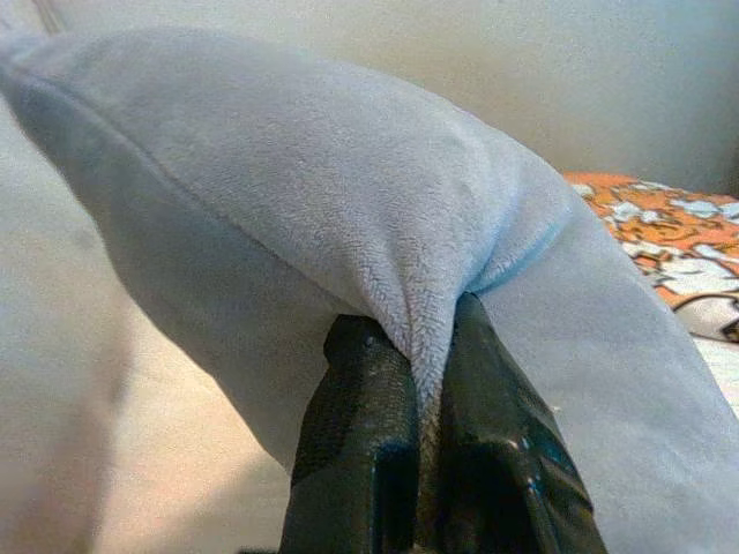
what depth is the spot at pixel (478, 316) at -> Approx. 7.5 centimetres
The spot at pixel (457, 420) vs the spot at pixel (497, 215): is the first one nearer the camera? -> Yes
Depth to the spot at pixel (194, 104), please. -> Approx. 11.4 centimetres
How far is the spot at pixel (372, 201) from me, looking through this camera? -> Approx. 8.5 centimetres
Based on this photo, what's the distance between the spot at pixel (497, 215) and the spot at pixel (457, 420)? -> Approx. 5.6 centimetres
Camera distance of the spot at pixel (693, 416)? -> Approx. 10.6 centimetres
